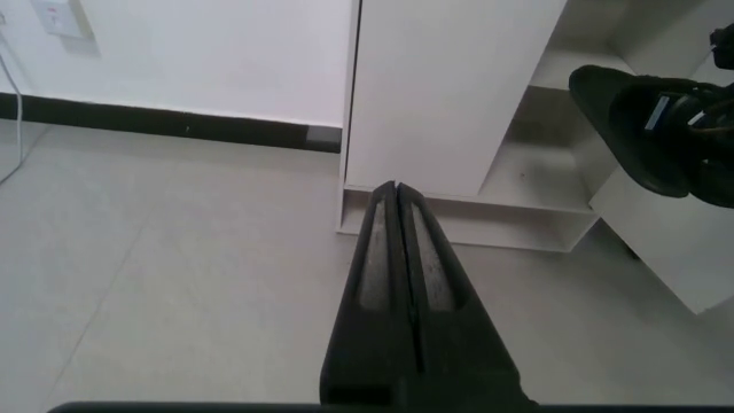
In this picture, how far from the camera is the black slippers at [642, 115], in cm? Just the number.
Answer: 34.3
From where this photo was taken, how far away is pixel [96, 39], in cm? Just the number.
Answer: 65.3
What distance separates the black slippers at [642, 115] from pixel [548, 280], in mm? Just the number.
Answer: 410
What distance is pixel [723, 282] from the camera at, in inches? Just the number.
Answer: 16.9
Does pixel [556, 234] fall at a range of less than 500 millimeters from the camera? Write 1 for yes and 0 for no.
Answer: 0
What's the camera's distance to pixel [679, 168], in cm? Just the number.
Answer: 32.0
